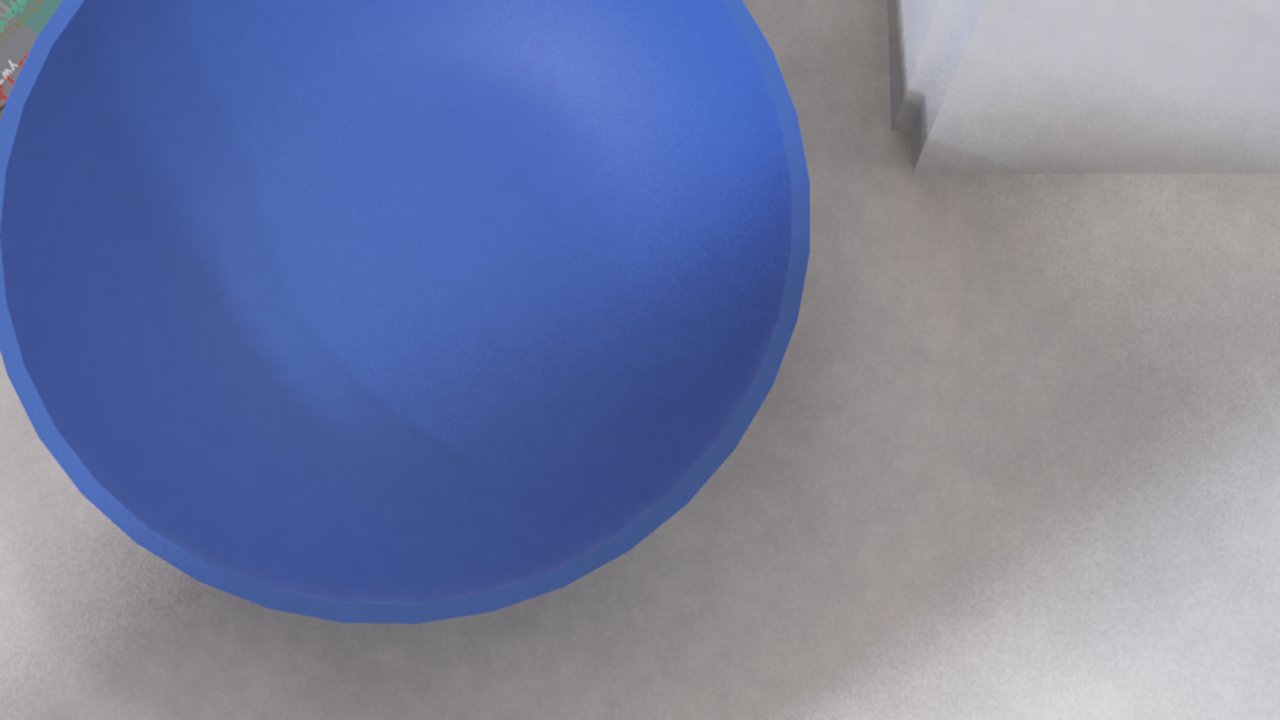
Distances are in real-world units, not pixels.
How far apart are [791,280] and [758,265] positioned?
1.7 cm

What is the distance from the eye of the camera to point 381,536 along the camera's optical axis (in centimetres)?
34.6

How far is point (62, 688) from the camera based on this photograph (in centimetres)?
35.3

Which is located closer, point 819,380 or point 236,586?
point 236,586

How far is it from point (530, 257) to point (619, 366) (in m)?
0.026

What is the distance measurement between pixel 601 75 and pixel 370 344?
0.063 meters

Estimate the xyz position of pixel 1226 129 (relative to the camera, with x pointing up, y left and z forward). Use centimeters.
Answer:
(3.9, -10.0, 35.1)

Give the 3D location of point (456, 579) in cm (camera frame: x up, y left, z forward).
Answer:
(-3.6, 3.0, 33.4)

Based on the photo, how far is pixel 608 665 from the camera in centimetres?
35.5

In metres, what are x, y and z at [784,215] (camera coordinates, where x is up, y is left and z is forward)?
(0.024, -0.024, 0.336)

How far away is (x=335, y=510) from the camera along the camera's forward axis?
35.0 cm

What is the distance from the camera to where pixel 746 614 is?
14.04 inches

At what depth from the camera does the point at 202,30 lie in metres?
0.361

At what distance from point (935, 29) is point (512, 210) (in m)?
0.084

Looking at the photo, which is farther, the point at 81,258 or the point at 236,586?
the point at 81,258

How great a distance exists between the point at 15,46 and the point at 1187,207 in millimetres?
211

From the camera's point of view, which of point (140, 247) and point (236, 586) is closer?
point (236, 586)

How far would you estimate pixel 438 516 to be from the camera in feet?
1.149

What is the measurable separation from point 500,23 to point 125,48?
0.215ft

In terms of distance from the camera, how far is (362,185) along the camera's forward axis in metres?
0.370

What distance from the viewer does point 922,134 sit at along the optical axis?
1.186 feet
